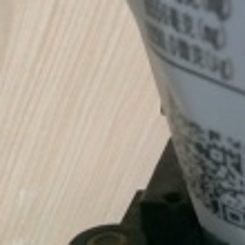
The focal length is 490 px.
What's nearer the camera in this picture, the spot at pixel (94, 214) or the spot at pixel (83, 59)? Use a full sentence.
Between the spot at pixel (94, 214) and the spot at pixel (83, 59), the one closer to the camera is the spot at pixel (83, 59).
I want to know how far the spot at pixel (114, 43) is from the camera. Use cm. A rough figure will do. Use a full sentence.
The spot at pixel (114, 43) lies at roughly 33 cm from the camera.
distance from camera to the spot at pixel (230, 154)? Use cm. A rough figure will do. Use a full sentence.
The camera depth at the spot at pixel (230, 154) is 6 cm.
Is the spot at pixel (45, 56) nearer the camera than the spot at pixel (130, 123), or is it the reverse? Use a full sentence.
For the spot at pixel (45, 56) versus the spot at pixel (130, 123), closer to the camera is the spot at pixel (45, 56).
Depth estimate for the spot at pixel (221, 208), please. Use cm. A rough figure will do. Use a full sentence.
The range from the camera to the spot at pixel (221, 208) is 7 cm.
